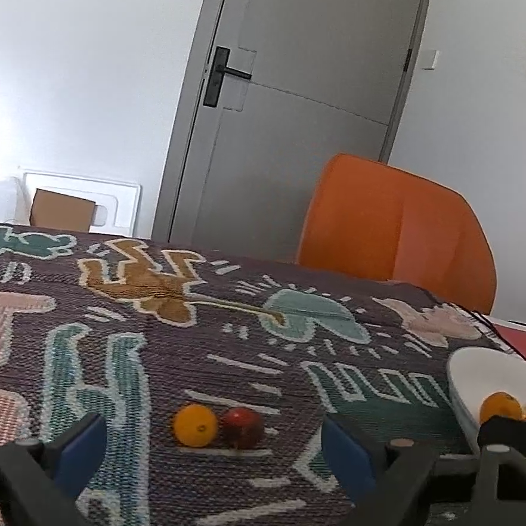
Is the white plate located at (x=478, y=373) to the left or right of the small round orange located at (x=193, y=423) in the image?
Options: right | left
right
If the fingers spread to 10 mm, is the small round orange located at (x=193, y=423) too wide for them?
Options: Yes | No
Yes
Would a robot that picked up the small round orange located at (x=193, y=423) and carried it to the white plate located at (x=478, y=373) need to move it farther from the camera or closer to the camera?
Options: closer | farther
farther
